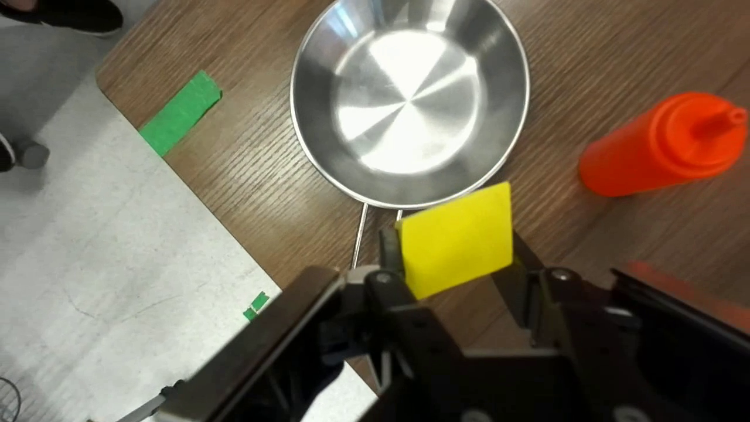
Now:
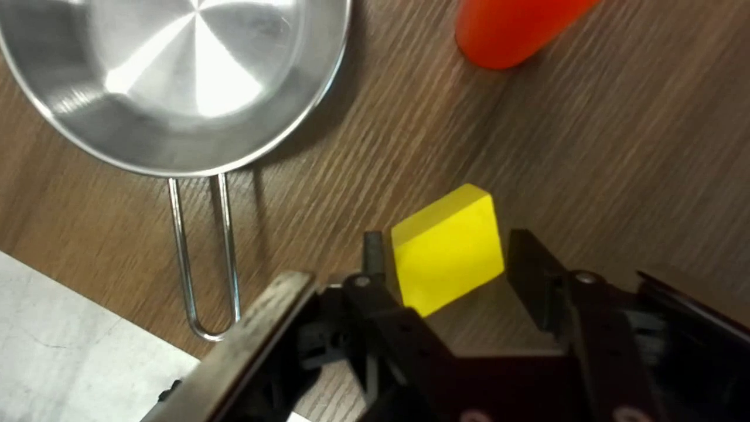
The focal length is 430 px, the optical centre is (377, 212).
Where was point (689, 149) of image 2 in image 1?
[728, 290]
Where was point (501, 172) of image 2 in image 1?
[589, 265]
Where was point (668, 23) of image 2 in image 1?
[728, 198]
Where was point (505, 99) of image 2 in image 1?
[602, 217]
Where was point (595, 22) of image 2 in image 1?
[677, 183]
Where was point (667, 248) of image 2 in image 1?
hidden
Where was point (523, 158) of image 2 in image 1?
[605, 261]
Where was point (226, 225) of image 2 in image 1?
hidden
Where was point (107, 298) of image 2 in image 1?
[275, 273]
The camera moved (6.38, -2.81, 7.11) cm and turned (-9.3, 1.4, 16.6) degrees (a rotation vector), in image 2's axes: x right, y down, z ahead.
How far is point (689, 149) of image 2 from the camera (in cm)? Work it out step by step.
In image 1: (728, 290)
Lens distortion: small
Without the rotation = (728, 290) rotated by (9.3, -1.4, -16.6) degrees = (709, 120)
Parallax in y = 120 - 149 = -29 px
Pixels from centre = 120 - 212 = -92 px
Depth = (focal length * move down - pixels from centre * move ahead) / parallax = (430 * (-2.81) - (-92) * 7.11) / (-29) = (-1208.3 - (-654.12)) / (-29) = -554.18 / (-29) = 19.1 cm
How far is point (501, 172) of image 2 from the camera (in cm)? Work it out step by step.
In image 1: (589, 265)
Lens distortion: small
Without the rotation = (589, 265) rotated by (9.3, -1.4, -16.6) degrees = (573, 135)
Parallax in x = 573 - 501 = 72 px
Pixels from centre = 573 - 377 = 196 px
Depth = (focal length * move right - pixels from centre * move ahead) / parallax = (430 * 6.38 - 196 * 7.11) / 72 = (2743.4 - 1393.56) / 72 = 1349.84 / 72 = 18.7 cm
